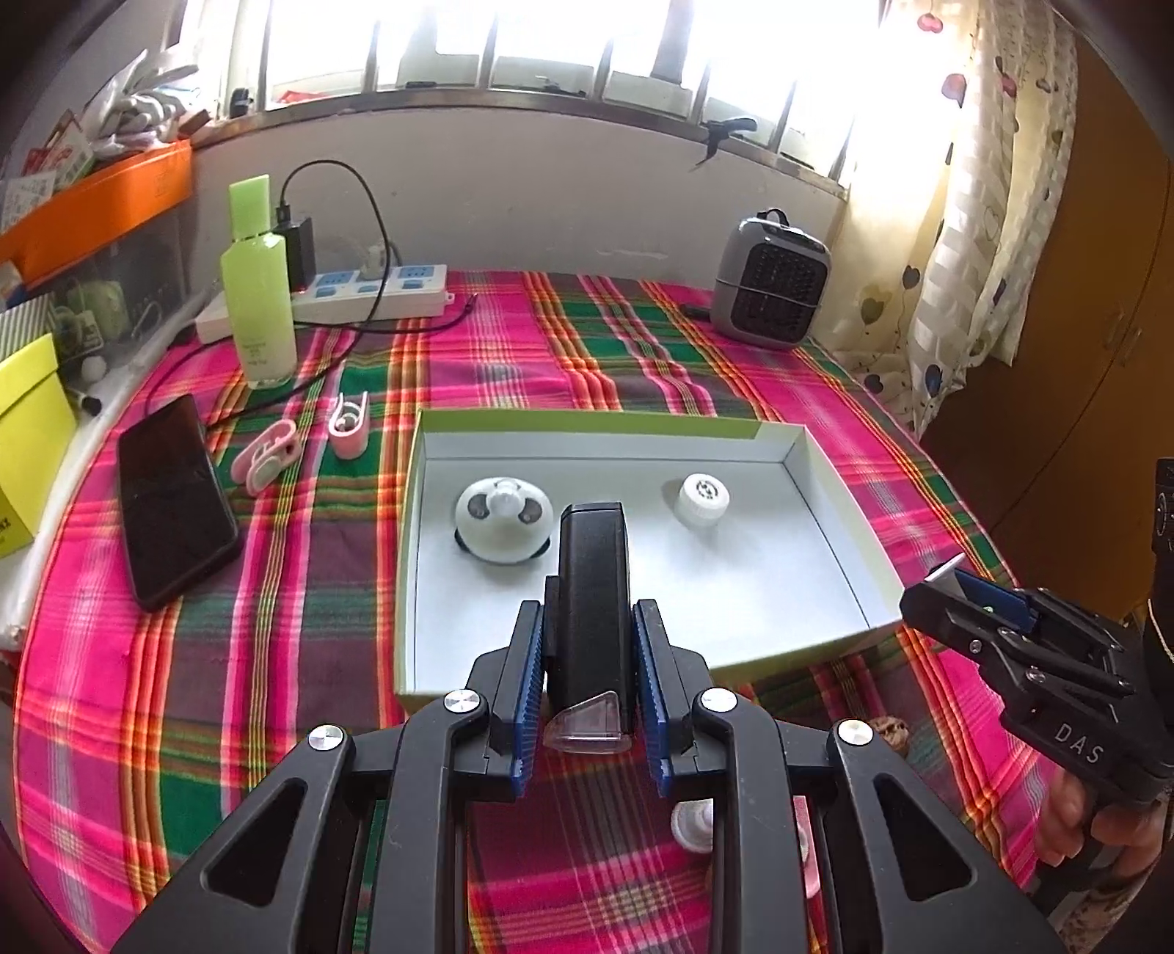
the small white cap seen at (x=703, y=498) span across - 0.028m
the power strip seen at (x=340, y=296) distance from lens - 0.324m
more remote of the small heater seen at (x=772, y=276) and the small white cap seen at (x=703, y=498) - the small heater
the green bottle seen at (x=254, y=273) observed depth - 0.206m
